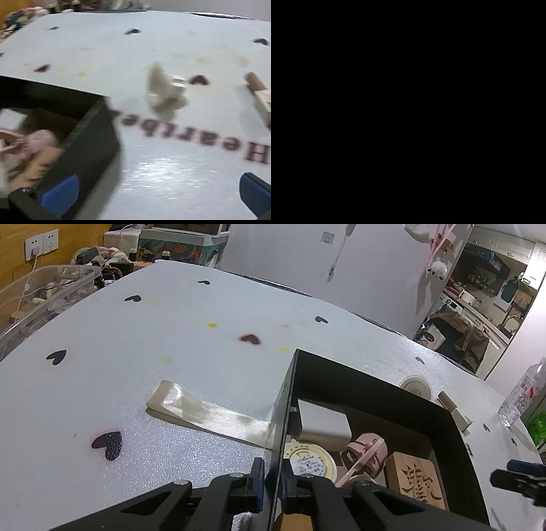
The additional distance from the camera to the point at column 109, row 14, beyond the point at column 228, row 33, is 0.19 m.
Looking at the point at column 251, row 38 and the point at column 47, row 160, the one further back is the point at column 251, row 38.
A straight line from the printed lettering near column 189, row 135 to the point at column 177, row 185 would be 0.07 m long.
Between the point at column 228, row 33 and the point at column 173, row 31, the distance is 0.11 m.
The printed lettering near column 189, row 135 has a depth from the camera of 0.27 m.
